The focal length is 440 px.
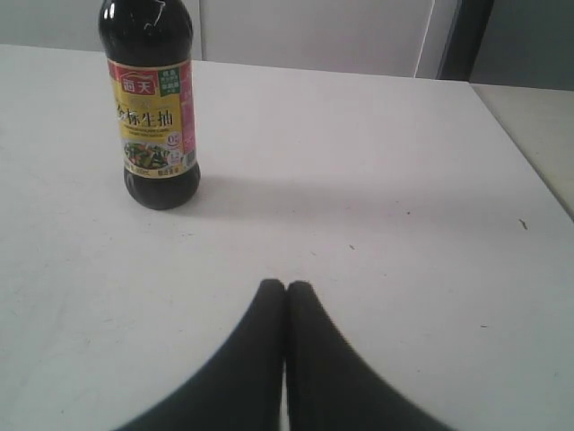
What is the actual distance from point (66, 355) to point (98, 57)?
54.5 centimetres

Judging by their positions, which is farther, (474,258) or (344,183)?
(344,183)

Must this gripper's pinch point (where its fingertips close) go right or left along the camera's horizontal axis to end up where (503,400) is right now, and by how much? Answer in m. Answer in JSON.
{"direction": "right", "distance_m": 0.131}

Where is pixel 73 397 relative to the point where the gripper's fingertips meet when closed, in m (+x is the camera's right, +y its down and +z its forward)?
(-0.122, 0.085, 0.138)

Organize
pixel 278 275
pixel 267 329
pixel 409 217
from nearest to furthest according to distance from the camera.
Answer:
pixel 267 329, pixel 278 275, pixel 409 217

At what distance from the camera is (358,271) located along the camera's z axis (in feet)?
1.140

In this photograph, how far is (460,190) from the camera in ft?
1.454

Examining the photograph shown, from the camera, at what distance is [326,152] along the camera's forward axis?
0.494 meters

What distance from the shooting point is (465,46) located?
1.029 metres

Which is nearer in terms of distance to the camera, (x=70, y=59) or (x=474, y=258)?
(x=474, y=258)

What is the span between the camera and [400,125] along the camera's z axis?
553 mm

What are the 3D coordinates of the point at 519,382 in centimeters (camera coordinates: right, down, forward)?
(14.5, 11.6, 27.7)

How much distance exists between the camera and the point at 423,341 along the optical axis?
298mm

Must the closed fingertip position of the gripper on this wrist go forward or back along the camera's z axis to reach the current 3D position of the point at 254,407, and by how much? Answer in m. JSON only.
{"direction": "back", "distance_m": 0.057}

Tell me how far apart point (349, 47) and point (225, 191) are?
2.331 feet

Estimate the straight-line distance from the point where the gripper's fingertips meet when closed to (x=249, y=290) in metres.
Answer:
0.213

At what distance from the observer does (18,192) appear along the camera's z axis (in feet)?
1.348

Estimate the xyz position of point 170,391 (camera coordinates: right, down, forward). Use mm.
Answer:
(-68, 115, 263)

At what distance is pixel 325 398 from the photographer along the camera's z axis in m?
0.067

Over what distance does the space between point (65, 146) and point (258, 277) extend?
0.281 m

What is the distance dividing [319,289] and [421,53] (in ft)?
2.832

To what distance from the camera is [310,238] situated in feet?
1.236

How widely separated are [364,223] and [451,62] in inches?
31.63

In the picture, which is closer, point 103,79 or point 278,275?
point 278,275

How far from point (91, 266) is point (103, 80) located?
371mm

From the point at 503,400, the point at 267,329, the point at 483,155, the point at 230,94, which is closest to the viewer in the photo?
the point at 267,329

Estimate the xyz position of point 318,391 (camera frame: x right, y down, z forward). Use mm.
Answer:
(5, 30, 69)
